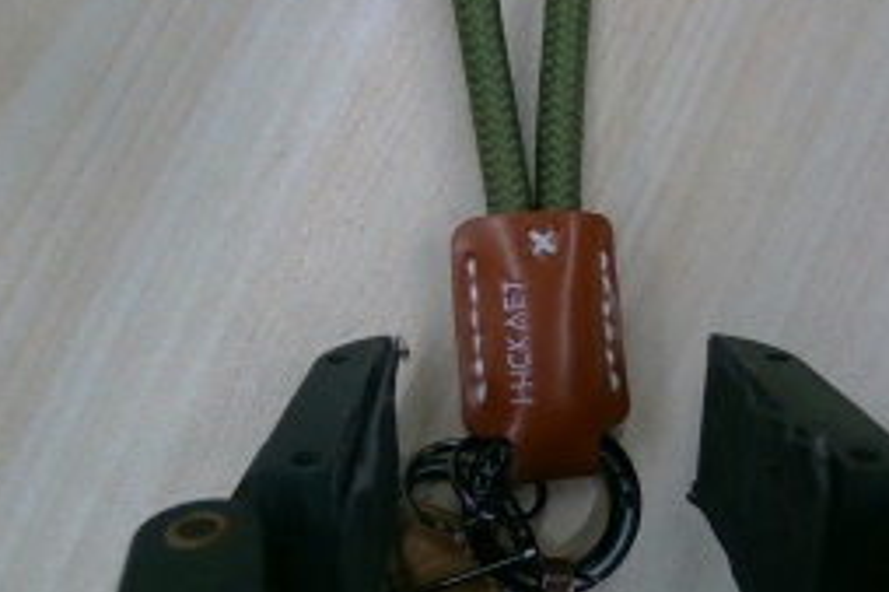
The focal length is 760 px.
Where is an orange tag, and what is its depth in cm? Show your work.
Pixel: (537, 320)
Endpoints: (529, 211), (552, 477)
Span in the image = sqrt((552 - 529)**2 + (477 - 211)**2) = 267 px
Physical span ~ 3.8 cm
Depth = focal length * physical span / span in the image = 760 * 3.8 / 267 = 10.8 cm
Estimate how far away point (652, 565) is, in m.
0.118
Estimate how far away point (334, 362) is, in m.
0.090
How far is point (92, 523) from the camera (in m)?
0.117
